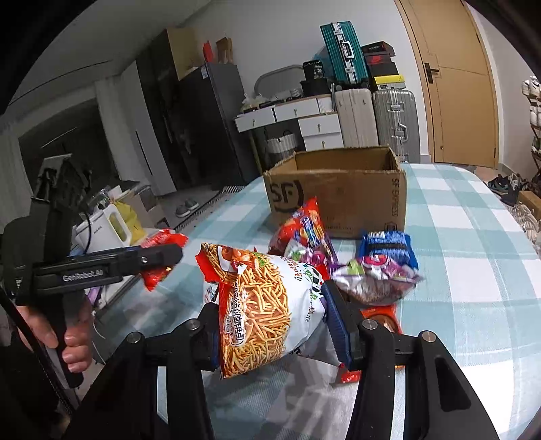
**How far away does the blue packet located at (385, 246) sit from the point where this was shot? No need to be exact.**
22 centimeters

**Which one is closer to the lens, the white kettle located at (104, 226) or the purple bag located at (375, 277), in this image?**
The purple bag

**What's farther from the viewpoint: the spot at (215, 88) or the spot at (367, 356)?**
The spot at (215, 88)

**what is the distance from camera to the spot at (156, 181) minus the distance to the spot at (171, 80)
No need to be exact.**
106 centimeters

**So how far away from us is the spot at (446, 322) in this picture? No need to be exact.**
14 centimeters

